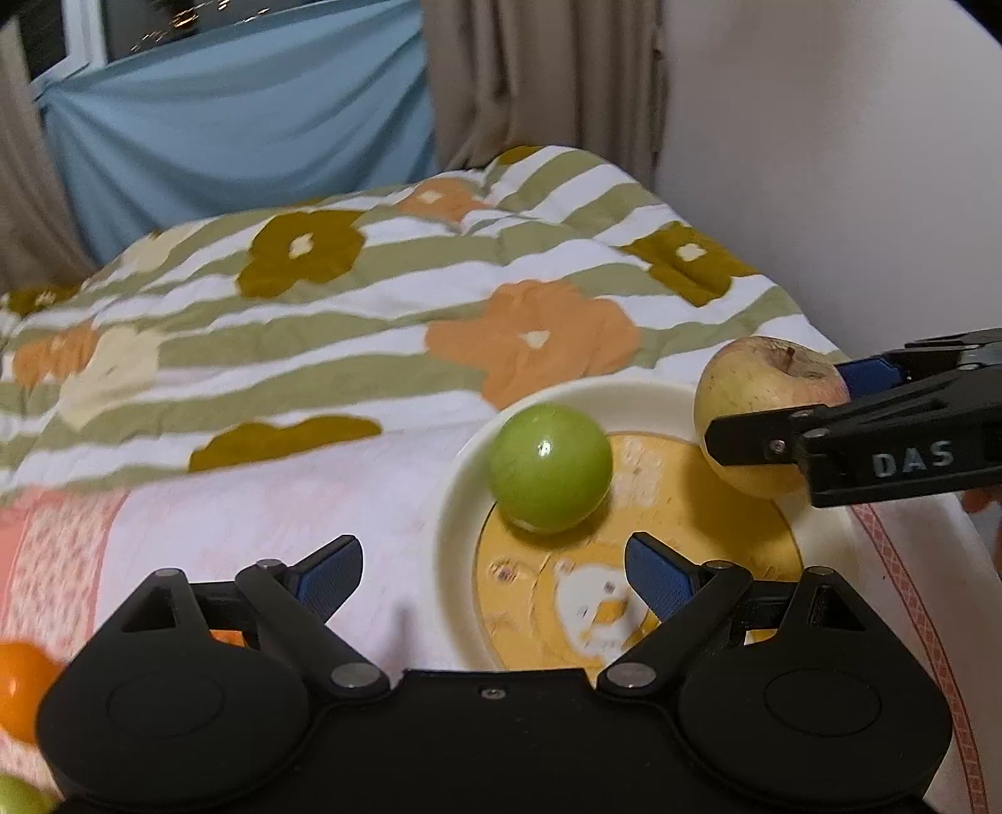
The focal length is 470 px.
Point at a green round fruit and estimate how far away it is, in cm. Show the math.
Position in the image: (550, 467)
Opposite edges: (543, 404), (556, 534)
Apparent size = sqrt((556 - 543)**2 + (534 - 404)**2) = 131 px
Actual size ~ 5.7 cm
Distance from the camera = focal length * actual size / apparent size = 470 * 5.7 / 131 = 20.5 cm
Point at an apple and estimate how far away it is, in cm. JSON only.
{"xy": [761, 389], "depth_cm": 15.5}
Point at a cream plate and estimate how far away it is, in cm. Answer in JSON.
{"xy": [467, 476], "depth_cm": 20.7}
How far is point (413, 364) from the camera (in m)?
0.57
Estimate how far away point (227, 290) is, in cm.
71.0
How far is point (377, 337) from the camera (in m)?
0.61
